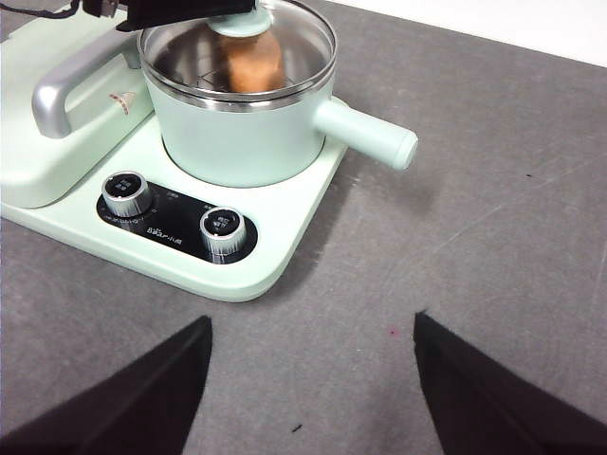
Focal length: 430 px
**Question:** Teleop check — nudging the hand 20 cm forward, would it still be short of the orange-brown potato seen at <254, 63>?
**Answer:** yes

**Question:** Which direction along the image's vertical axis must the gripper shift to point at the orange-brown potato seen at <254, 63>?
**Answer:** up

**Question:** What is the fingertip distance to the steamer seen at <241, 122>?
**Answer:** 22.1 cm

**Question:** lateral delta fingertips to the orange-brown potato seen at <254, 63>
**Answer:** left 4.5 cm

